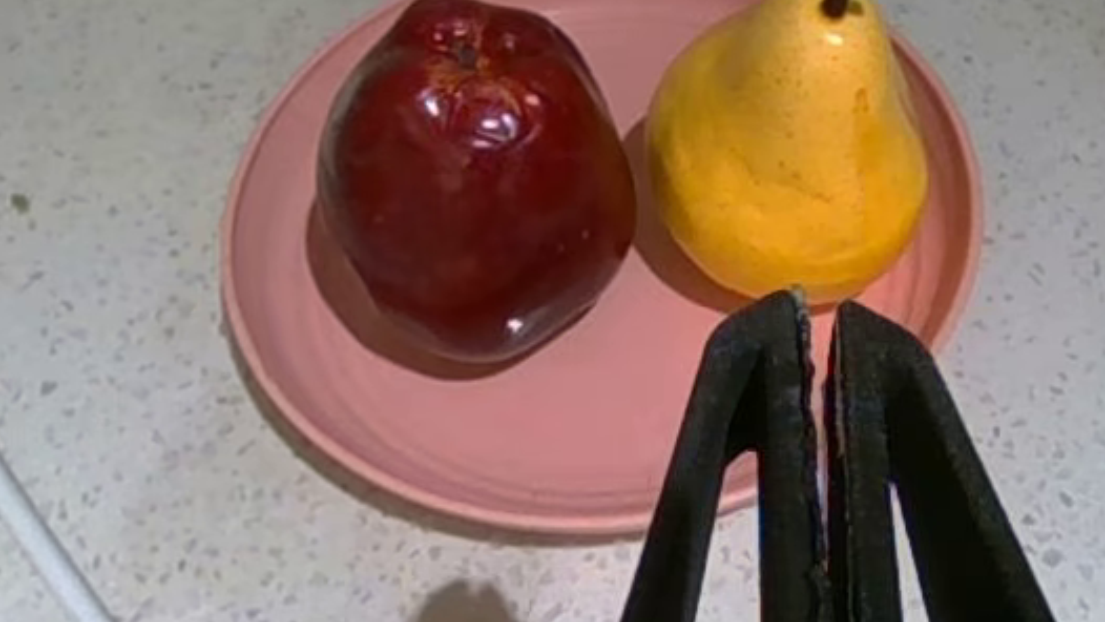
[request] When the yellow pear and the dark red apple are slid together sideways, which edge of the yellow pear makes contact, right or left?
[reply] left
[request] Seen from behind a backlit sign showing this photo, does the yellow pear appear to the left or right of the dark red apple?
[reply] left
